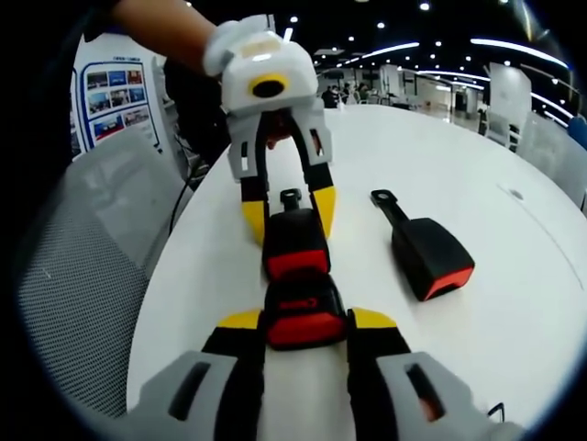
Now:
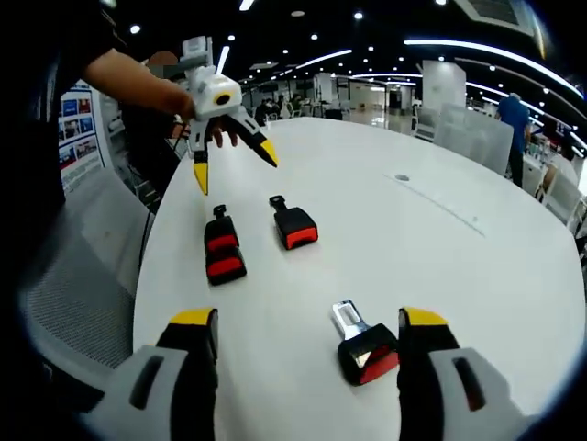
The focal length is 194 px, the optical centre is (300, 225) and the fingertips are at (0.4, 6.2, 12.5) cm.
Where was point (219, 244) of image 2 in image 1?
[297, 265]
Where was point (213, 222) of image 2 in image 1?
[280, 217]
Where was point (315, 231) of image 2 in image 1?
[469, 272]
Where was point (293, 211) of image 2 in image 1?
[425, 227]
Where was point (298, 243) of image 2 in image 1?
[439, 291]
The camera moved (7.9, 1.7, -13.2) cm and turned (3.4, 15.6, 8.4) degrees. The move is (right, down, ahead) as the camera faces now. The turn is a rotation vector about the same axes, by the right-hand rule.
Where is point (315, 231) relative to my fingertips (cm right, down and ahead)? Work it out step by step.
Same point in image 1: (469, 272)
Lens distortion: too large to triangulate
Estimated depth ≈ 26.1 cm
Right of the camera = (x - centre x) × depth / focal length = (315 - 300) × 26.1 / 194 = 2.0 cm
Down from the camera = (y - centre y) × depth / focal length = (231 - 225) × 26.1 / 194 = 0.8 cm
From the fingertips = (right, down, depth) - fingertips = (2.0, 0.8, 26.1) - (0.4, 6.2, 12.5) = (1.6, -5.4, 13.6) cm
Between the fingers? no
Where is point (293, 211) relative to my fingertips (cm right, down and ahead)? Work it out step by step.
Same point in image 1: (425, 227)
Lens distortion: too large to triangulate
Estimated depth ≈ 29.1 cm
Right of the camera ≈ -0.9 cm
Down from the camera ≈ -2.1 cm
From the fingertips = (right, down, depth) - fingertips = (-0.9, -2.1, 29.1) - (0.4, 6.2, 12.5) = (-1.3, -8.3, 16.6) cm
Between the fingers? no
